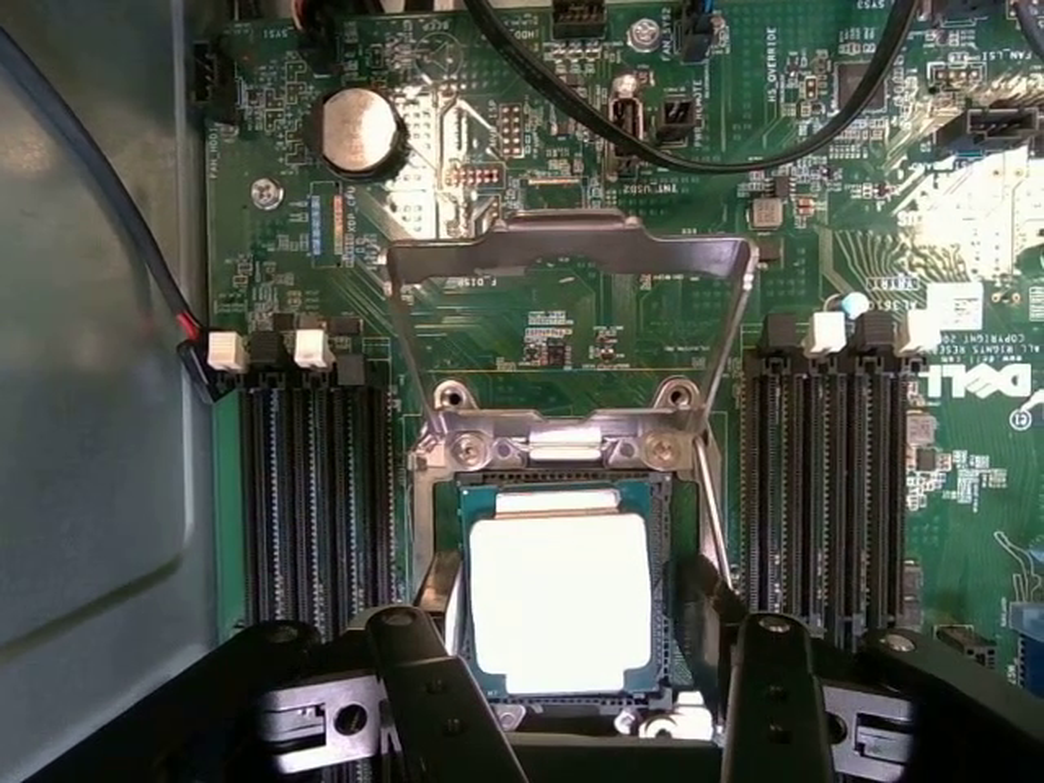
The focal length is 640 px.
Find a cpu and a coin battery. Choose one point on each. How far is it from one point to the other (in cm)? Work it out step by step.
Cpu: pixel (558, 604), depth ~ 15.1 cm
Coin battery: pixel (361, 131), depth ~ 15.7 cm
Offset across the image ~ 12.4 cm
Depth offset = 15.7 - 15.1 = 0.6 cm
Distance = sqrt(offset across the image**2 + depth offset**2) = sqrt(12.4**2 + 0.6**2) = 12.4 cm
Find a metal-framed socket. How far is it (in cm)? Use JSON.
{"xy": [555, 444], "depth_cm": 15.4}
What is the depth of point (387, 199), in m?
0.162
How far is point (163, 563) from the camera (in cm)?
15.0
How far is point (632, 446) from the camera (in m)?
0.155
